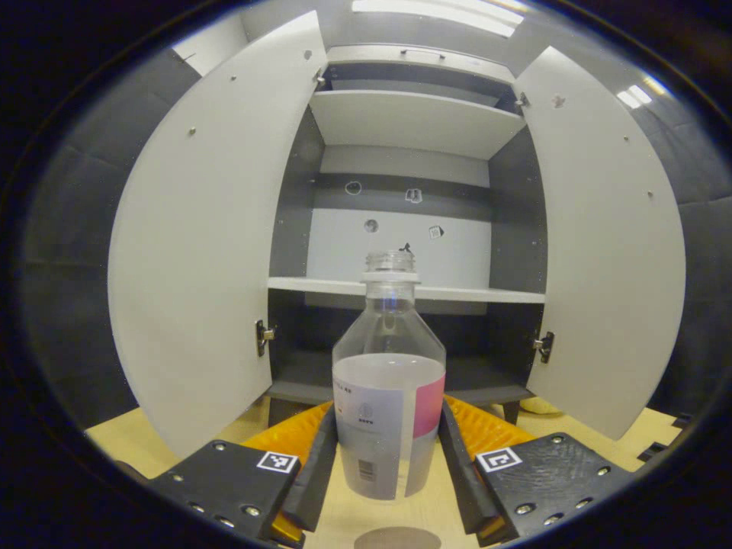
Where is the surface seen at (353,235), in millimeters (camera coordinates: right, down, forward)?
(-33, -114, 617)

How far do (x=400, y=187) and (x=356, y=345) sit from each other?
0.598 metres

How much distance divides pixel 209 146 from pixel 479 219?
0.639 m

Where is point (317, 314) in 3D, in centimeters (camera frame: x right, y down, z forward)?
(-11.8, 10.9, 57.4)

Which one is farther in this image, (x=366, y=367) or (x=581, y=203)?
(x=581, y=203)

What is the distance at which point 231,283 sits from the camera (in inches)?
10.49

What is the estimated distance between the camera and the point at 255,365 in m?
0.314

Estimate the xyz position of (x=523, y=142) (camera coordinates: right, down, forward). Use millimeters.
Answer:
(361, -358, 401)

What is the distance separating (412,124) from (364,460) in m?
0.669

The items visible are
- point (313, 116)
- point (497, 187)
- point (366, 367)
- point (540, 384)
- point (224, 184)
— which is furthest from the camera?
point (497, 187)

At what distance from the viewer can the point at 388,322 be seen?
0.343 ft

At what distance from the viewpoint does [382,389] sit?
9.0 centimetres

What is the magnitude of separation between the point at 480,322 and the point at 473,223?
302 millimetres

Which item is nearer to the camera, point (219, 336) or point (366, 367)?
point (366, 367)

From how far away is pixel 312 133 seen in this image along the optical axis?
1.572 feet

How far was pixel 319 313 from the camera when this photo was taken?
57.4cm

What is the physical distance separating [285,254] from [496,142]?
0.612 meters

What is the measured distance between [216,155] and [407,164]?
0.537 meters

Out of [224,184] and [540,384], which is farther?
[540,384]

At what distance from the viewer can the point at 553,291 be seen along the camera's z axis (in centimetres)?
32.3

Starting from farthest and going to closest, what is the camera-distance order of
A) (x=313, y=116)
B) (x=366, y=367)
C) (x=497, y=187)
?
(x=497, y=187), (x=313, y=116), (x=366, y=367)

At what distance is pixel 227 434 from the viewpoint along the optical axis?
0.324 metres

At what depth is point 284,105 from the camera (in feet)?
0.954
